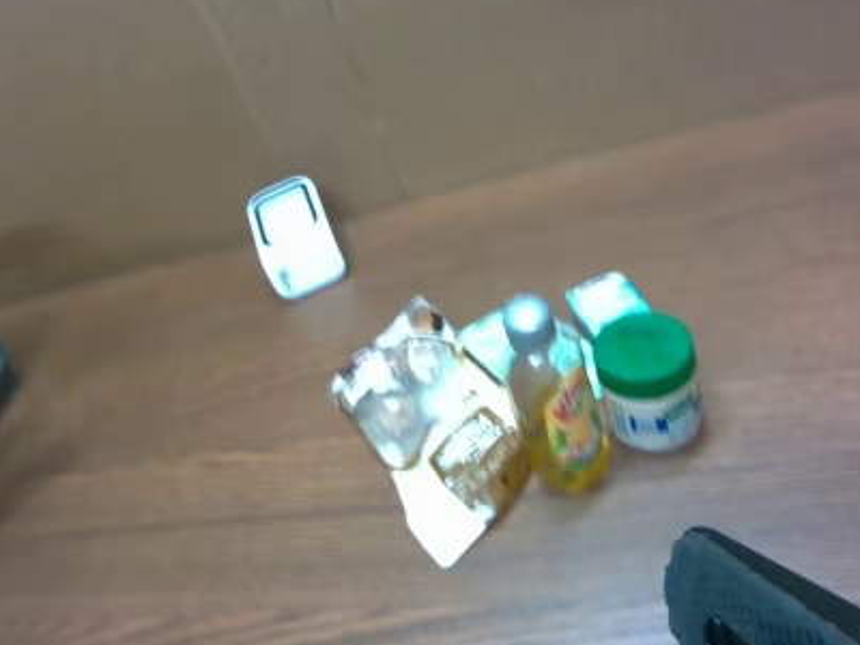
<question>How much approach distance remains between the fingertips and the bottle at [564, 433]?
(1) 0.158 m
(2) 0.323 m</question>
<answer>2</answer>
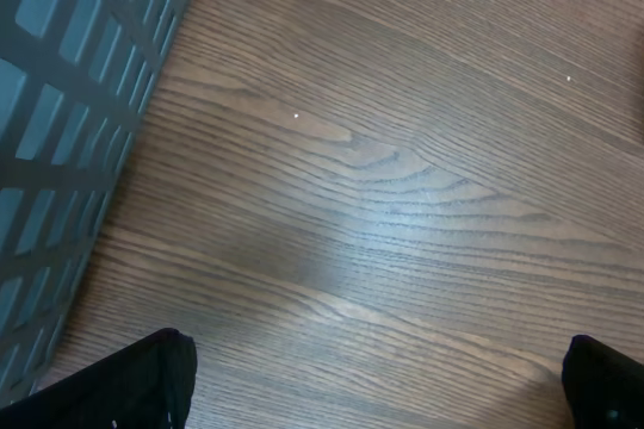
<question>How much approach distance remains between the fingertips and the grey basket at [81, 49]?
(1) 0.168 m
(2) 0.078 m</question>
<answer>2</answer>
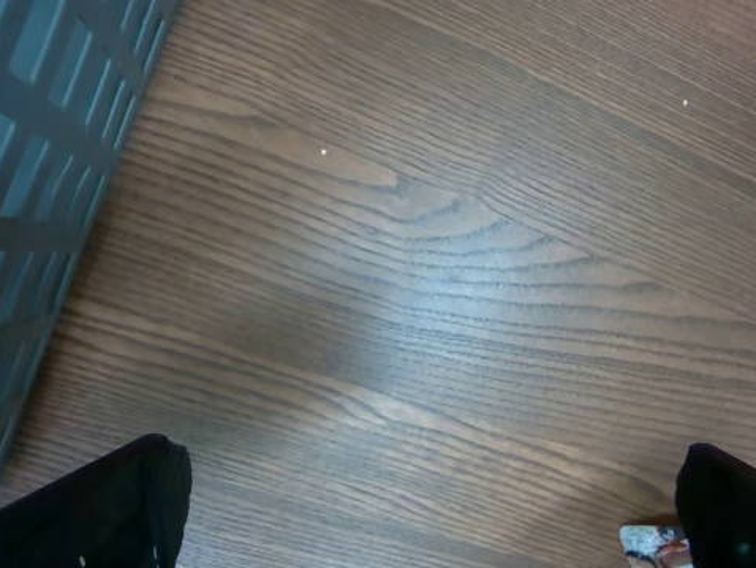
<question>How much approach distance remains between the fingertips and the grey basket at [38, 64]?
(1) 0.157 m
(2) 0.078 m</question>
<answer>2</answer>
